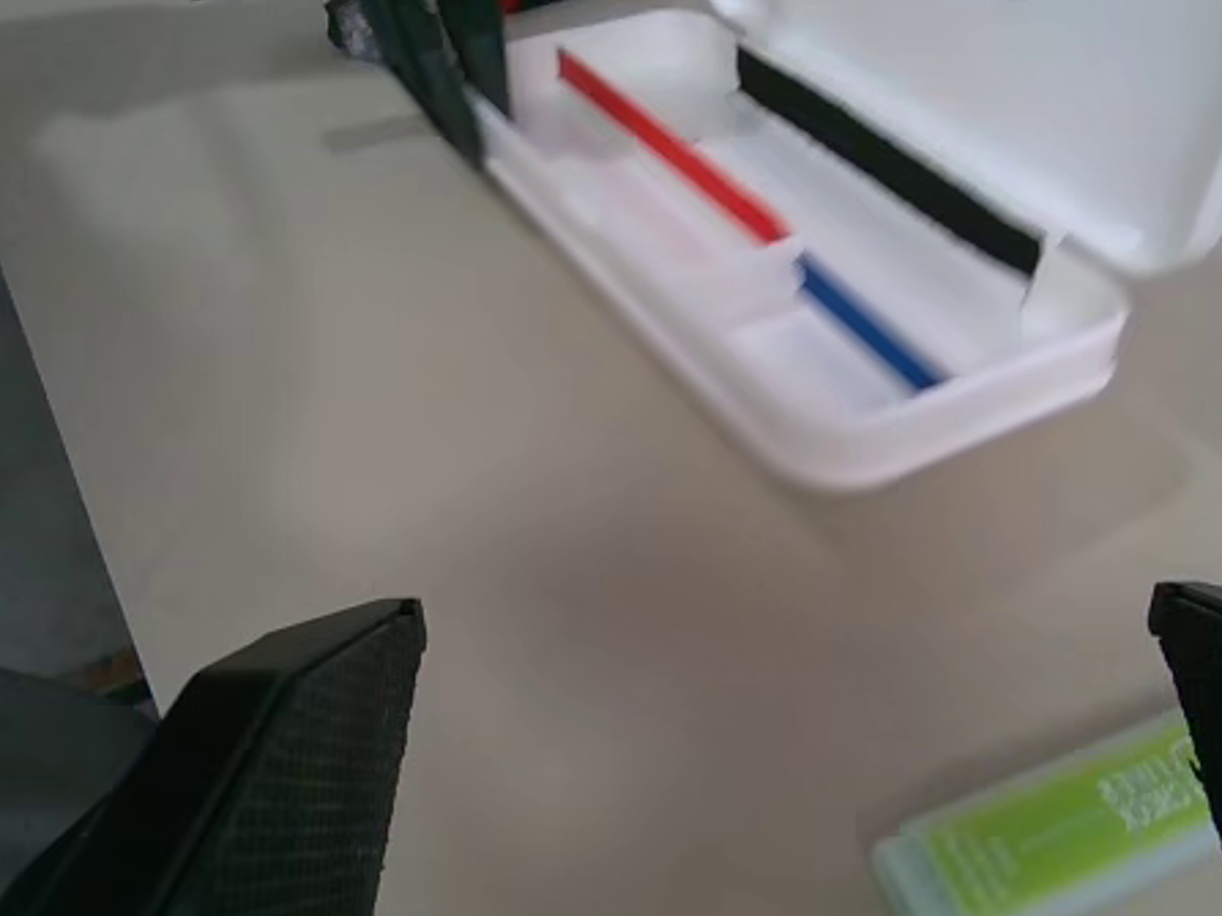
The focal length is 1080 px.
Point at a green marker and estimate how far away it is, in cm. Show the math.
Pixel: (1007, 865)
Opposite edges: (1022, 778), (1078, 914)
Apparent size = √((1078 - 1022)² + (914 - 778)²) = 147 px
Physical size ≈ 2.6 cm
Depth = focal length × physical size / apparent size = 1080 × 2.6 / 147 = 19.1 cm
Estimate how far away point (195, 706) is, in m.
0.070
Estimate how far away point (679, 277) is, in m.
0.284
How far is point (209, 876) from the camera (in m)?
0.060
